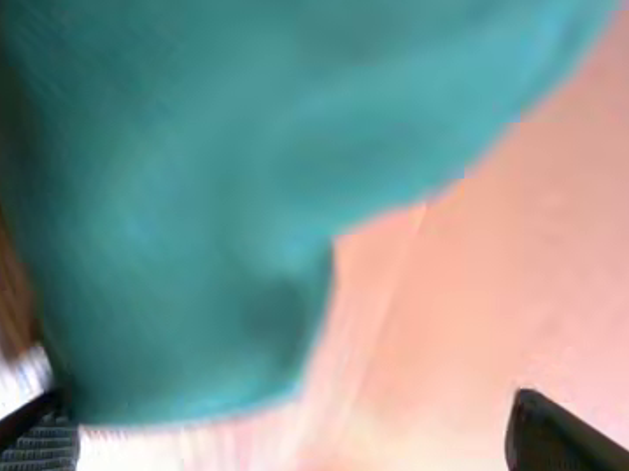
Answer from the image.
<question>Could you estimate how far the spot at pixel (x=104, y=7) is from the camera?</question>
<answer>~3.0 inches.</answer>
<question>Let me know the depth of the spot at pixel (x=144, y=128).</question>
<answer>~3.5 inches.</answer>
<question>Give me the depth of the spot at pixel (x=98, y=289).</question>
<answer>~4.0 inches.</answer>
<question>Given the spot at pixel (x=277, y=179) and the spot at pixel (x=170, y=135), return the one farther from the camera.</question>
<answer>The spot at pixel (x=277, y=179).</answer>
<question>Depth estimate for the spot at pixel (x=214, y=370), please.</question>
<answer>~5.0 inches.</answer>
<question>distance from the spot at pixel (x=98, y=289) to the spot at pixel (x=214, y=370)?</question>
<answer>~1.5 inches.</answer>
<question>how about the spot at pixel (x=563, y=139), is it farther than 30 inches from the camera
(Y/N)</question>
<answer>N.</answer>
